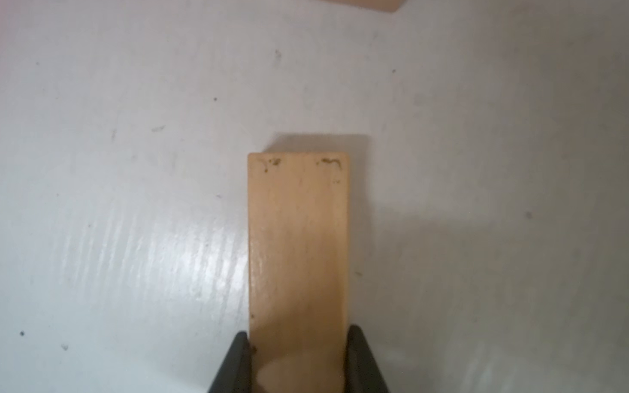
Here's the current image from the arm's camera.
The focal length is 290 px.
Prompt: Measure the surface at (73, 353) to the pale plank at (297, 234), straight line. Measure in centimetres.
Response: 10.5

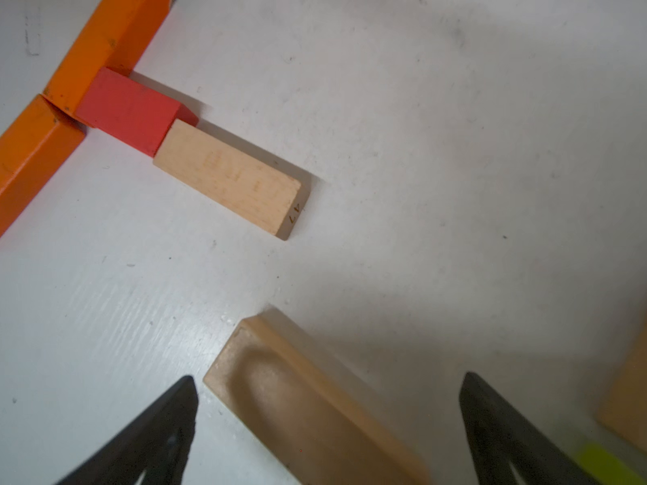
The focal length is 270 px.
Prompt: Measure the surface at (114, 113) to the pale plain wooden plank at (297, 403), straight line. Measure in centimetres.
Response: 16.1

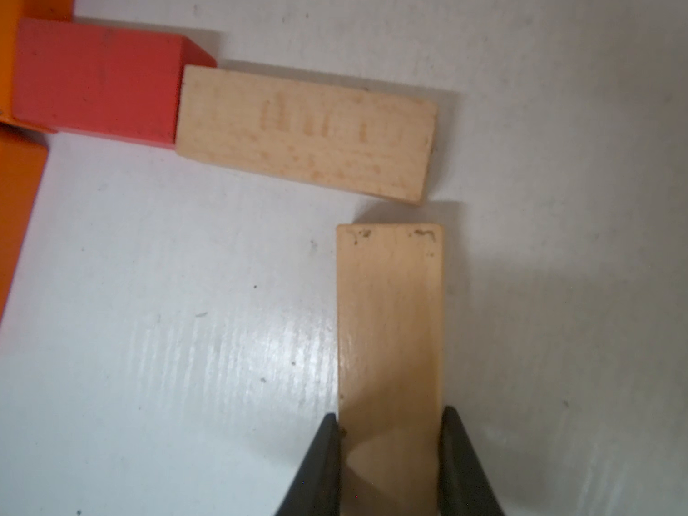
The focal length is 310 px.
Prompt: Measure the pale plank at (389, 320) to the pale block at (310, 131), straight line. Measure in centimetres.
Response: 5.3

